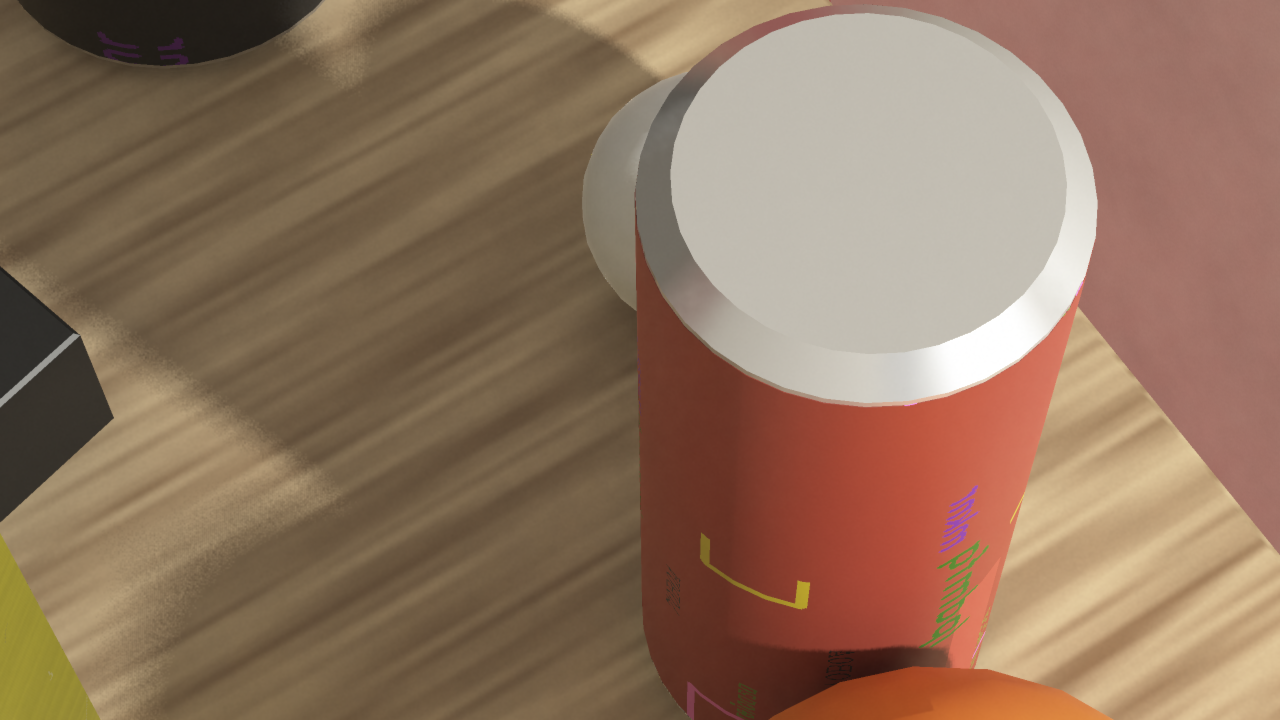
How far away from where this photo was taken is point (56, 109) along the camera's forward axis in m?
0.475

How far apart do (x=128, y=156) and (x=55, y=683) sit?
0.110 meters

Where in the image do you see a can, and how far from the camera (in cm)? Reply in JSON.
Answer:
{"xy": [844, 347], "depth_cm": 30.2}

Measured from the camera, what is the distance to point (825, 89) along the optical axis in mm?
317

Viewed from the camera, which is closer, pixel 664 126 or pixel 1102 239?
pixel 664 126

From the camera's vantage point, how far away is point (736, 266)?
307 mm

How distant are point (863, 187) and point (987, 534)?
6.3 cm

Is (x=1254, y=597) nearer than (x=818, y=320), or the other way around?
(x=818, y=320)

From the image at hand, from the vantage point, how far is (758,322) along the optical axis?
11.94 inches

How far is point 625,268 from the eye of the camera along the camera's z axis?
42.9 centimetres

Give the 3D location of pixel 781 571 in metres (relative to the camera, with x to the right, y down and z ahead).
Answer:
(0.018, 0.027, 0.349)

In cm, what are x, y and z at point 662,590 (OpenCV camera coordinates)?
(0.3, 3.3, 38.8)

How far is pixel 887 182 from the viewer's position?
31.1cm

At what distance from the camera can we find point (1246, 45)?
2.858 feet

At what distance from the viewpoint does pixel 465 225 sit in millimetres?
464

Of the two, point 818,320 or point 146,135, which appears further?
point 146,135

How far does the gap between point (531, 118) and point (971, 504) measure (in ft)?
0.522

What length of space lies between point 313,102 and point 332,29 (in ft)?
0.050
